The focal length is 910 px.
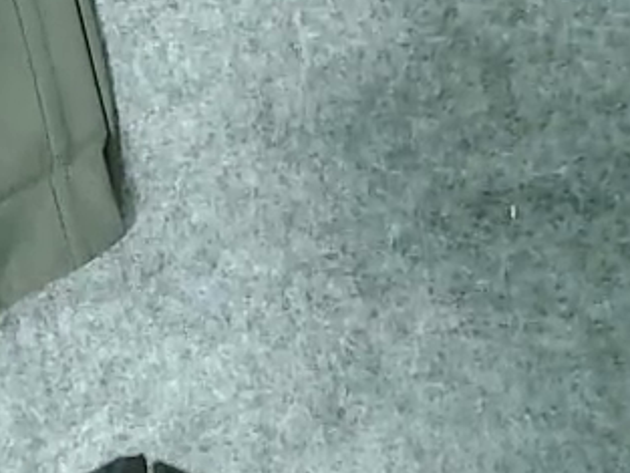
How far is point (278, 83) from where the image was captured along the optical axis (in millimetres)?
229

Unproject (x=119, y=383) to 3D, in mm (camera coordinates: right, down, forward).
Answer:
(-50, 38, 230)

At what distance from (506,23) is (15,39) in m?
0.118

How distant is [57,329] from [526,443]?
0.407 feet

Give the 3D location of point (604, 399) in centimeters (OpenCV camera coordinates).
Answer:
(7.3, 4.2, 24.4)

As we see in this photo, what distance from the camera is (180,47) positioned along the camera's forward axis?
0.742 ft

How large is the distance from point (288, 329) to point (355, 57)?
69 mm

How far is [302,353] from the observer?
23.4 centimetres

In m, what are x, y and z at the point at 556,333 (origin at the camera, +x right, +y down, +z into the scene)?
(0.060, 0.025, 0.241)

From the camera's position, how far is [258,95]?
9.00 inches

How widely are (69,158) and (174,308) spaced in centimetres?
4.6

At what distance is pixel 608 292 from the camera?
24.1cm

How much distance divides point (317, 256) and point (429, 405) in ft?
0.159

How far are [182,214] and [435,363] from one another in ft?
0.245

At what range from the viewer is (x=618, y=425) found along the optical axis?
24.5cm

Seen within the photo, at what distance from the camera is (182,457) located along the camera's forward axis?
0.763 ft

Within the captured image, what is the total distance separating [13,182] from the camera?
0.220 meters

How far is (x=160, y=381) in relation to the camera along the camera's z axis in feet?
0.757
